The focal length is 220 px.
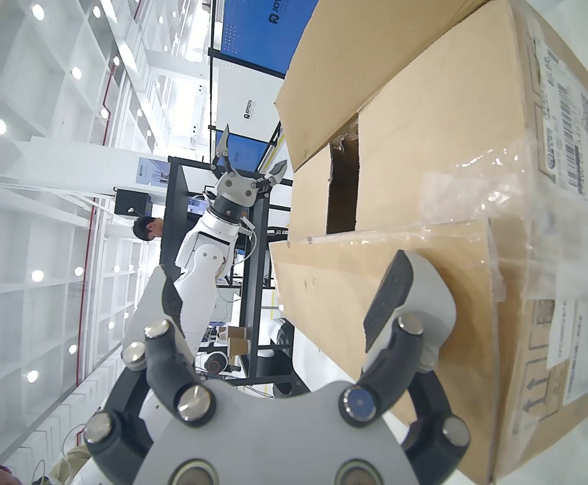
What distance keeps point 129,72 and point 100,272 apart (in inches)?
161.28

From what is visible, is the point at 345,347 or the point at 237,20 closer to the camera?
the point at 345,347

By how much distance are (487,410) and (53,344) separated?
17.659 feet

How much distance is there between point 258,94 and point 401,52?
2895 millimetres

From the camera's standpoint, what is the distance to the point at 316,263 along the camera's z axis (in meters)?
0.214

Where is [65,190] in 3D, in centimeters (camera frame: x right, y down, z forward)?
(-306.1, -74.7, 286.8)

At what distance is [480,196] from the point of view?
10.3 centimetres

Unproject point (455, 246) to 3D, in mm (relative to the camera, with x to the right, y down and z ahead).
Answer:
(68, 1, 89)

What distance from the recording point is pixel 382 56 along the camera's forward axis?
0.534 ft

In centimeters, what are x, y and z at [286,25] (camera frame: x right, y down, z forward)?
(-1.7, -191.9, 181.2)

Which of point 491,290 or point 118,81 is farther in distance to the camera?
point 118,81

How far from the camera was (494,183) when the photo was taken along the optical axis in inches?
3.83

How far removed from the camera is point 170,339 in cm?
7.4

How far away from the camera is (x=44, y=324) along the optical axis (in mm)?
3242

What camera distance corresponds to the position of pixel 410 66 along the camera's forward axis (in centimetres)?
14.6

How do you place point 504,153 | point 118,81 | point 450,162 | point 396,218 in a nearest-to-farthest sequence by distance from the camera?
1. point 504,153
2. point 450,162
3. point 396,218
4. point 118,81

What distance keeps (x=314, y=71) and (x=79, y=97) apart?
532.3 cm

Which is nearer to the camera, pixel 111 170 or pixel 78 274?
pixel 111 170

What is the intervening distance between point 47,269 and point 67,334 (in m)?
1.258

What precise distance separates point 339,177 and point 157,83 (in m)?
6.511

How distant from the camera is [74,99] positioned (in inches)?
131.64

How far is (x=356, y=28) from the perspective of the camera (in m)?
0.174

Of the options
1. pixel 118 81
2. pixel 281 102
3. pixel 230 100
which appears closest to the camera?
pixel 281 102
